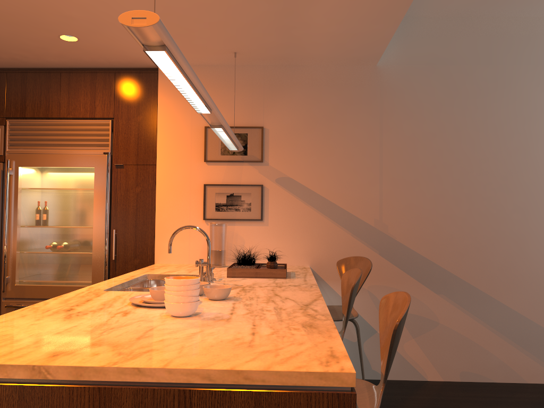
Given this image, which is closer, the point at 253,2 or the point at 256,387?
the point at 256,387

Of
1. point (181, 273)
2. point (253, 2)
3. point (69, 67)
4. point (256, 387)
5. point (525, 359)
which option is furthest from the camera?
point (69, 67)

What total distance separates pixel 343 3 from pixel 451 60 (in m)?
1.52

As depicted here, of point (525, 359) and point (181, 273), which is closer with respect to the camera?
point (181, 273)

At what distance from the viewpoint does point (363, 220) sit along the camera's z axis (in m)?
3.89

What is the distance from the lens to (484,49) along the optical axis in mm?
3902

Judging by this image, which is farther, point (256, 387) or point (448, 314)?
point (448, 314)

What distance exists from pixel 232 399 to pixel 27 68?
394 centimetres

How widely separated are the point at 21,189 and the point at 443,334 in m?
3.75

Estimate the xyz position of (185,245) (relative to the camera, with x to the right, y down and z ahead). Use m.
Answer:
(-0.73, 0.35, 3.94)

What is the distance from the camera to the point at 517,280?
12.6 feet

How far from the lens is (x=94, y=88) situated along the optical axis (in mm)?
4049

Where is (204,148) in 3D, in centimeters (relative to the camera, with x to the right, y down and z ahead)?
(-57, -46, 394)

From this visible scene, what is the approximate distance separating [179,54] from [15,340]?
1.05 metres

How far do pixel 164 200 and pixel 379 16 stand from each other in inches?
86.2

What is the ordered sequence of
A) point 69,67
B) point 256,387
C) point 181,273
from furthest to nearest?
point 69,67 > point 181,273 > point 256,387

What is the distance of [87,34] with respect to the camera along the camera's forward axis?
10.9 ft

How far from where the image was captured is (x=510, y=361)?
3810mm

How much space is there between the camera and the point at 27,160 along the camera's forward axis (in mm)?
4026

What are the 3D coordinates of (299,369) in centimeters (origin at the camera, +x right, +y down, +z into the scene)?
(7, 42, 120)

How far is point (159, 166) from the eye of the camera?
156 inches

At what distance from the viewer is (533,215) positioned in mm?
3841

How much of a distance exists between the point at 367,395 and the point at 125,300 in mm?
1158
